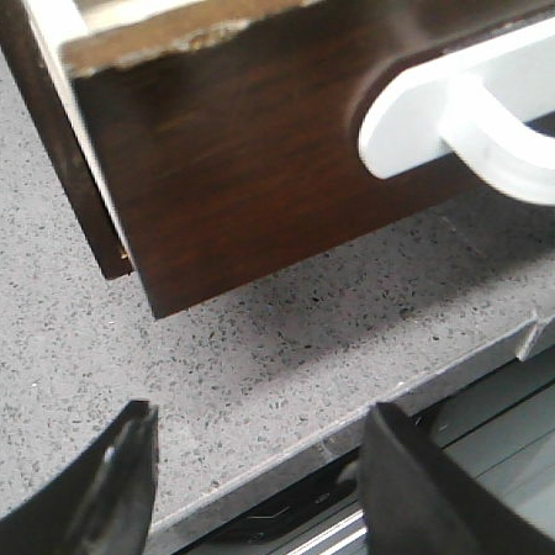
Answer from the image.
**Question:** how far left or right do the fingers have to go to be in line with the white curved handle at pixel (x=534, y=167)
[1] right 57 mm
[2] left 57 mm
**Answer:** 1

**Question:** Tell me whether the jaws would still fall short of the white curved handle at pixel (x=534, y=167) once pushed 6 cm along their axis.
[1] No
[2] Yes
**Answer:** 1

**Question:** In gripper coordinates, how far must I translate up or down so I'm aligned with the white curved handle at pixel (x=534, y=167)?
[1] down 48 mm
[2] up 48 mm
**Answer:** 2

